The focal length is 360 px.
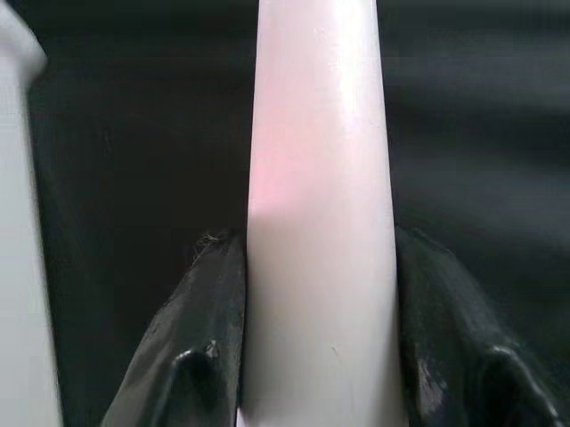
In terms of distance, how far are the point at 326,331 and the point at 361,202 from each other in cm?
2.8

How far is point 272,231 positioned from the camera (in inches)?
3.13

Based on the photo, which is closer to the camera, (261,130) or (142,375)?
(142,375)

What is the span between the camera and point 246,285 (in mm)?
80

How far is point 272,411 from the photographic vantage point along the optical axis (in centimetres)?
7.1

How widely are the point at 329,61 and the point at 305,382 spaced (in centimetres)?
7.0

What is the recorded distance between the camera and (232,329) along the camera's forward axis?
0.221 feet

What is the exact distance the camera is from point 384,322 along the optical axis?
2.85 inches

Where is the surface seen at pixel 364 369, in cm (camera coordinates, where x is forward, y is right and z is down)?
(6.9, 1.5, 3.1)

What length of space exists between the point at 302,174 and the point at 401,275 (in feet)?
0.098

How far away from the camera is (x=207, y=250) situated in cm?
8.0

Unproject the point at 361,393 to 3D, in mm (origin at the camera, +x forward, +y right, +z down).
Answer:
(68, 15, 35)

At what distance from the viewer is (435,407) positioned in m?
0.062

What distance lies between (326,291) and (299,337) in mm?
11

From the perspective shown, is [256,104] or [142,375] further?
[256,104]

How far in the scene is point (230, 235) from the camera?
0.284 ft

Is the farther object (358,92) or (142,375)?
(358,92)

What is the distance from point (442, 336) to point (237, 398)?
42 millimetres

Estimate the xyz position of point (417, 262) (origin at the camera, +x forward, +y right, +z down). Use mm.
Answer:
(72, 26, 11)

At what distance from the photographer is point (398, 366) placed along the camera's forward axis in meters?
0.072

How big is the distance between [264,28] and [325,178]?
4.7 cm
